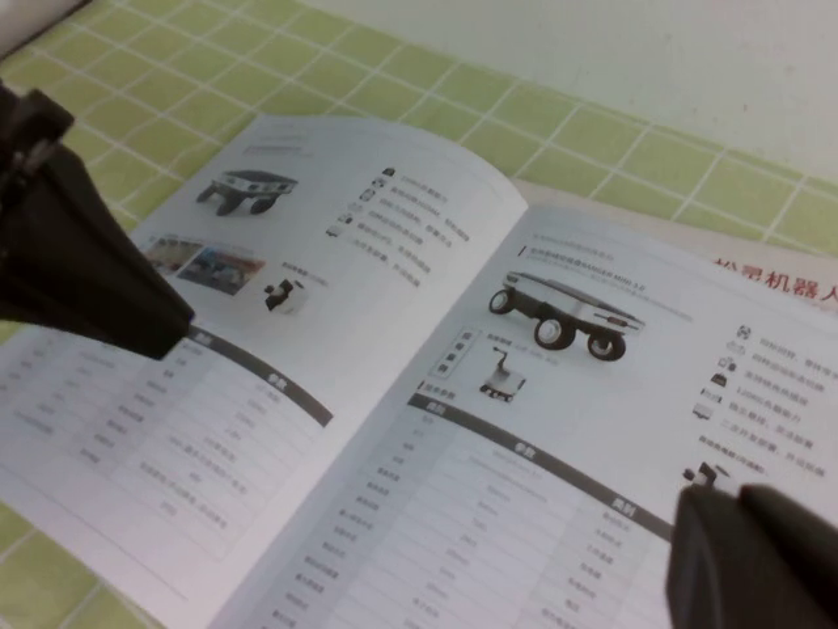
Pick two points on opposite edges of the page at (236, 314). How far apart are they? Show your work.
Physical span ≈ 30.2 cm
Opposite edges: (62, 542), (383, 124)
Span in pixels = √((383 - 62)² + (542 - 124)²) = 527 px
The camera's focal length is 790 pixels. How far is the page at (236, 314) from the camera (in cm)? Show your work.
Depth = focal length × physical span / span in pixels = 790 × 30.2 / 527 = 45.3 cm
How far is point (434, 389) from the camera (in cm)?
38.5
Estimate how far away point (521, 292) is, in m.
0.420
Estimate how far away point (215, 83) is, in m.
0.594
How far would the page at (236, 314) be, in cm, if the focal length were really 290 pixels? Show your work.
Depth = focal length × physical span / span in pixels = 290 × 30.2 / 527 = 16.6 cm
